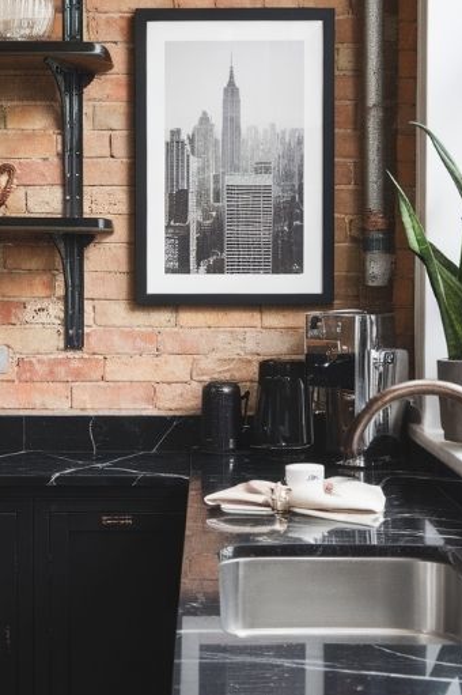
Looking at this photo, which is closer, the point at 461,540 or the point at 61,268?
the point at 461,540

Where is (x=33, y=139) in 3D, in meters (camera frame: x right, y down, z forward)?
(-0.56, -0.58, 2.96)

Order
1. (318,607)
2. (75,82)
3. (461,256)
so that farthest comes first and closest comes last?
1. (75,82)
2. (461,256)
3. (318,607)

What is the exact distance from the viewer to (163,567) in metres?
2.59

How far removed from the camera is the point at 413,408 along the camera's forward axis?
2.84 m

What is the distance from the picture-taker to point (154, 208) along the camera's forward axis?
2.95m

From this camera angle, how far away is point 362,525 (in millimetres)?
2058

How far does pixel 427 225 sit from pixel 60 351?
1.07 m

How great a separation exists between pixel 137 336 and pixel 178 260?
243mm

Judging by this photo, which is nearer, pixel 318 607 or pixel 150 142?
pixel 318 607

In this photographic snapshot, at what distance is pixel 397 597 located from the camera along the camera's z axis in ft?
6.19

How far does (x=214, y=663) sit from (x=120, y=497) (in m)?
1.28

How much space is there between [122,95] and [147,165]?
211 millimetres

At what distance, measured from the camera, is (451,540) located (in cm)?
195

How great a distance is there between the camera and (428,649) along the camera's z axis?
140cm

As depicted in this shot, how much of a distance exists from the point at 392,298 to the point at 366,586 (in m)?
1.25

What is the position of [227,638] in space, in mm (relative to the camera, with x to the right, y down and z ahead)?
(-5, 379, 1412)

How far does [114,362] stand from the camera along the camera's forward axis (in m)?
3.00

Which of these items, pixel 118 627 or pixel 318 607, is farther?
pixel 118 627

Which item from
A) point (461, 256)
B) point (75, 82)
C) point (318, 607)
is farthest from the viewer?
point (75, 82)

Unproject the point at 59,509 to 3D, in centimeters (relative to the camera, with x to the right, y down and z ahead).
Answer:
(-41, 39, 257)

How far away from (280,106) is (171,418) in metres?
0.91

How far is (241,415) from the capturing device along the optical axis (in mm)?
2890
